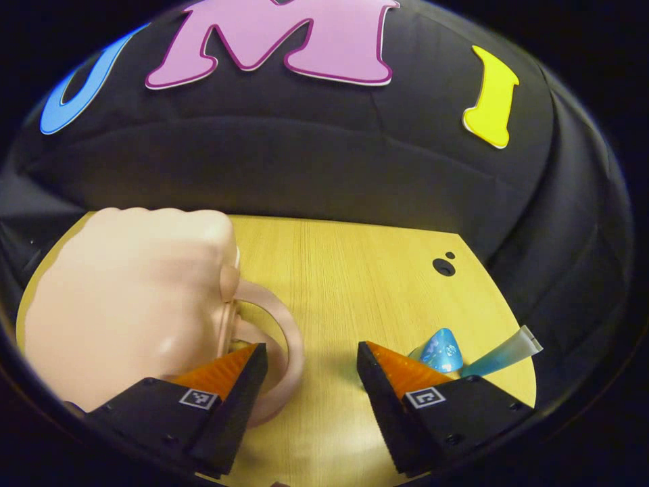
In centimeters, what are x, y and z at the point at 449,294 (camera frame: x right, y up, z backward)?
(23.9, -10.7, -35.1)

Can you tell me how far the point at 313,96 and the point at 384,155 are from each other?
0.168 metres

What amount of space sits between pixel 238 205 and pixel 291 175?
0.432 ft

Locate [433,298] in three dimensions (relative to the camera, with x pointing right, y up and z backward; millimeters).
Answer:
(194, -109, -339)

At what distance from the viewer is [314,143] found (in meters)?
0.315

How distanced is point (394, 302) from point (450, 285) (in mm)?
145

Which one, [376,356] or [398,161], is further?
[398,161]

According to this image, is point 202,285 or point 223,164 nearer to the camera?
point 202,285

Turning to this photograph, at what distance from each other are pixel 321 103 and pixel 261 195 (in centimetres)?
21.9

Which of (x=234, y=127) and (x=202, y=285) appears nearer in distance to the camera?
(x=202, y=285)

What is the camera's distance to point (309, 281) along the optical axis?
13.23 inches

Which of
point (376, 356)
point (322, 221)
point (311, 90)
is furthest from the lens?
point (322, 221)

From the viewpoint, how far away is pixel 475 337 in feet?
0.897

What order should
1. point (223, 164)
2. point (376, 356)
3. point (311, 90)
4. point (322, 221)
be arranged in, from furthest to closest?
point (322, 221), point (223, 164), point (311, 90), point (376, 356)

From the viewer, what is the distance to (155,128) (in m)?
0.230

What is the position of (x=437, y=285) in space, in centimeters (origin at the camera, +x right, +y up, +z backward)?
(21.7, -8.9, -36.5)

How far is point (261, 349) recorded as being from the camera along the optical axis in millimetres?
123

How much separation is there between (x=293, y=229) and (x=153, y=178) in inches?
12.55

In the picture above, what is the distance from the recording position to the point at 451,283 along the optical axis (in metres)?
0.374

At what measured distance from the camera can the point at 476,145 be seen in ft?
1.066

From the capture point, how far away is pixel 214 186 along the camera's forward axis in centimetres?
35.4

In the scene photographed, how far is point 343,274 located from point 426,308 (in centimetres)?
15.9

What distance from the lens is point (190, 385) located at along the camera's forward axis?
6.6 centimetres
